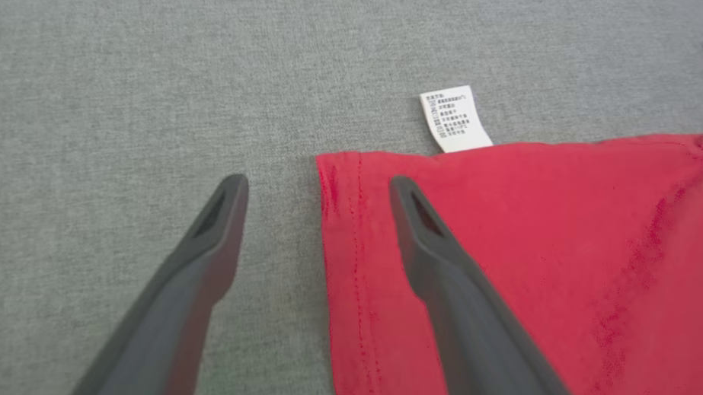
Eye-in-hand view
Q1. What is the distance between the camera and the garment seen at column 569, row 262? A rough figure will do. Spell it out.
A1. sixteen centimetres

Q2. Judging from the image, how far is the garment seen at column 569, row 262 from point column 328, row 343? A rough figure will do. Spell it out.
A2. eleven centimetres

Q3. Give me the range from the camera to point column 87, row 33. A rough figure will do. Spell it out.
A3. sixteen centimetres

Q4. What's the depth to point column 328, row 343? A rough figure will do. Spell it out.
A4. fourteen centimetres

